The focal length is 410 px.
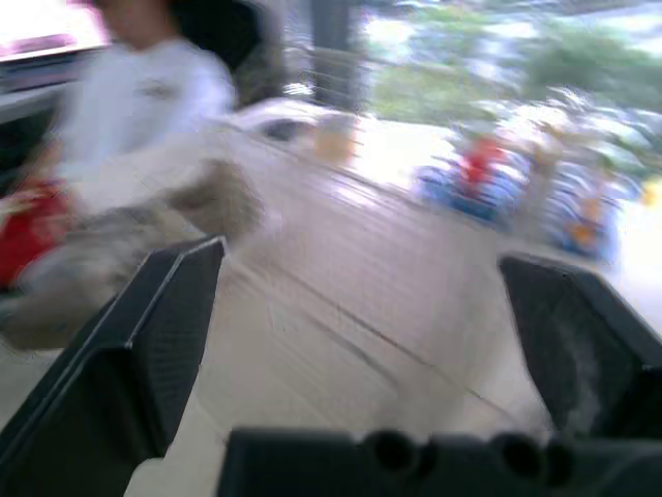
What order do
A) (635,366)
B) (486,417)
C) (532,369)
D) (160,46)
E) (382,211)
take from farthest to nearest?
(160,46), (382,211), (486,417), (532,369), (635,366)

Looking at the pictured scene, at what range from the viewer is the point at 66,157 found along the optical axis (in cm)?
86.6

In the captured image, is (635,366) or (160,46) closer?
(635,366)

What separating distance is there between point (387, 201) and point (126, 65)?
0.673 metres

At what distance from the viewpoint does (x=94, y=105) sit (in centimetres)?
85.1

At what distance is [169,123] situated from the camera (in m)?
0.836

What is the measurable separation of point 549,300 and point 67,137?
1029 mm

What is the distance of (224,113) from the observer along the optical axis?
851 mm

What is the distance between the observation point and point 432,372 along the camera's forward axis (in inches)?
12.45

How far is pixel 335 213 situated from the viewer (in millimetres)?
512

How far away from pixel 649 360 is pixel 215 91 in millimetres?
895

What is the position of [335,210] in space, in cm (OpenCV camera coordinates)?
(0.8, -5.2, 51.8)

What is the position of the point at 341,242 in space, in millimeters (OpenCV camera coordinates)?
(14, -10, 464)

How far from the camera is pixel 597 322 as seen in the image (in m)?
0.068

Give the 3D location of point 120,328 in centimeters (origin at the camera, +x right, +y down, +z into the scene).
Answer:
(-3.2, 1.2, 6.3)

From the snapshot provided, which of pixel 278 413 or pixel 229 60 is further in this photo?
pixel 229 60

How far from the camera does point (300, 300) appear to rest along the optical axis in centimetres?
39.4

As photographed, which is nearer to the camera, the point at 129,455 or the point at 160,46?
the point at 129,455

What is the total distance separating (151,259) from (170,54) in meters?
0.901

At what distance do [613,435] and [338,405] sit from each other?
0.835 ft

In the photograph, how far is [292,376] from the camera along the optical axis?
0.327 m

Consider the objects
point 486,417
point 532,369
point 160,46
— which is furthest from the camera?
point 160,46
